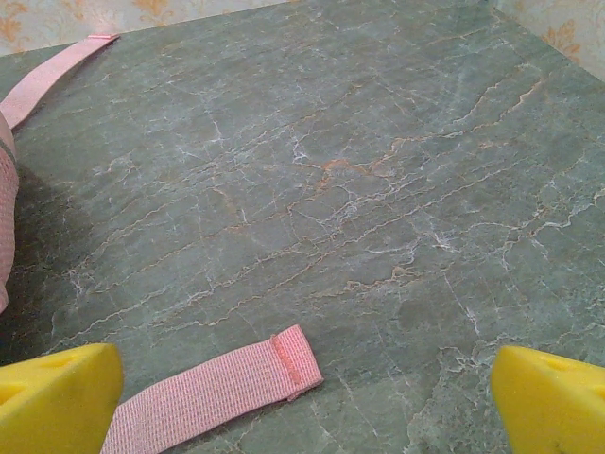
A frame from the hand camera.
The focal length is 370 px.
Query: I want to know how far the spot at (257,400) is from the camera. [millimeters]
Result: 143 millimeters
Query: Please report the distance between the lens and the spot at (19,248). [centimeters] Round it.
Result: 21 centimeters
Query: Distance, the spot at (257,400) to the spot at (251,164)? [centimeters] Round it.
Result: 14 centimeters
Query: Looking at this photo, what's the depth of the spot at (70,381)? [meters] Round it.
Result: 0.08 meters
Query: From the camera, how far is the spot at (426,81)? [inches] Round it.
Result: 11 inches
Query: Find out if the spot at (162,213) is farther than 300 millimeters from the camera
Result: no
